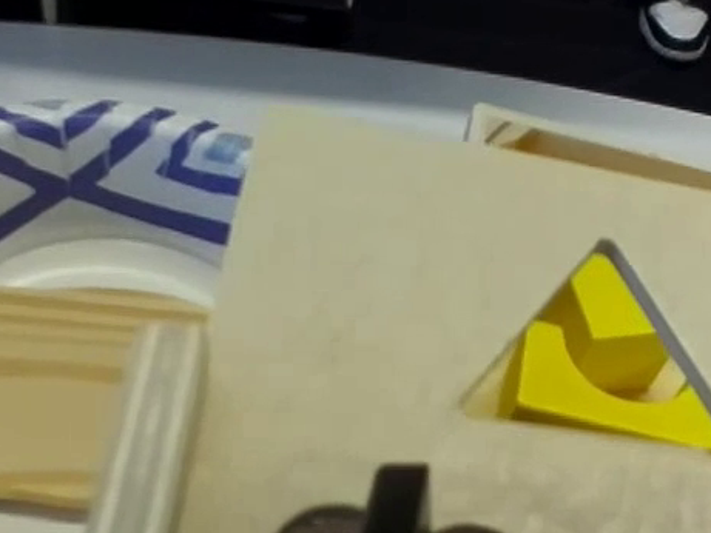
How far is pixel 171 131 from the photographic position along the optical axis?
322 millimetres

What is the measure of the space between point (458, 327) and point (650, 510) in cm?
4.1

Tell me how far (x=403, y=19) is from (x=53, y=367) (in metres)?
1.434

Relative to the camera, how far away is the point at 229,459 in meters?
0.158

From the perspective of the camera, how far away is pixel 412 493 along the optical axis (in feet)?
0.467

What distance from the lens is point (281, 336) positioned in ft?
0.560

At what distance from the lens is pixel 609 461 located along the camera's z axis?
0.533 feet

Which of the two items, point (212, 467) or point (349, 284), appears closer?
point (212, 467)

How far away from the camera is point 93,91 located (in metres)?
0.381

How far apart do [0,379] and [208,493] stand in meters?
0.156

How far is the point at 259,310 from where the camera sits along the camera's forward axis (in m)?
0.173

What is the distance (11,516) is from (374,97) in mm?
191

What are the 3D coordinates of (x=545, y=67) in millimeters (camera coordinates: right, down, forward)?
(277, -290, 1657)

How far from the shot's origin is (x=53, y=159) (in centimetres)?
31.9

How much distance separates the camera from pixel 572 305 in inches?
12.18

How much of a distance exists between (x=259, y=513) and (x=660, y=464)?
5.9 centimetres

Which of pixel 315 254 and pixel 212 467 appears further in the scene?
pixel 315 254

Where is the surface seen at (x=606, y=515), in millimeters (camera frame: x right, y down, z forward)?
(36, 36, 157)

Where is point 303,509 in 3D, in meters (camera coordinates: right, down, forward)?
(-0.007, 0.033, 0.154)

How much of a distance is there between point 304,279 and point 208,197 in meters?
0.157
